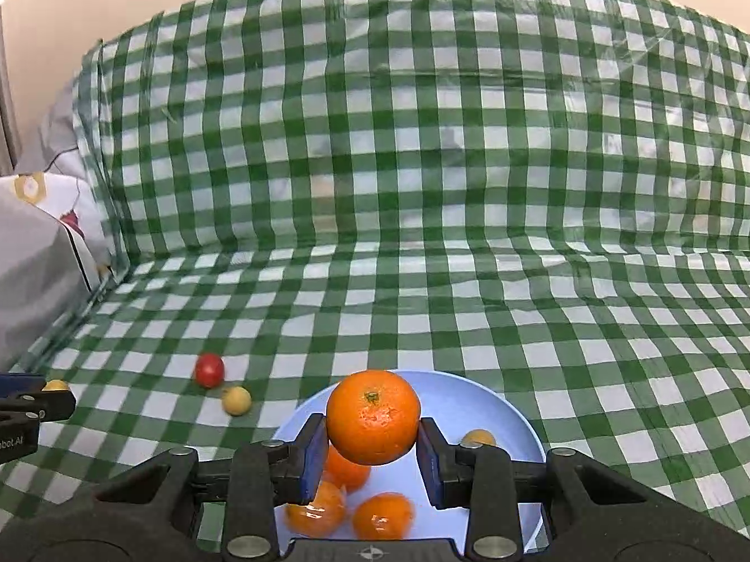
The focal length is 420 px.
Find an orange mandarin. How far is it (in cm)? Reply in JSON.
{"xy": [373, 416], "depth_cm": 13.5}
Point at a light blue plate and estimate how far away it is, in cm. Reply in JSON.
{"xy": [516, 427], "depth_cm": 29.6}
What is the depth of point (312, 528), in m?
0.239
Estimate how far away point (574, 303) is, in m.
0.447
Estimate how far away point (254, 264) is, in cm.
57.4
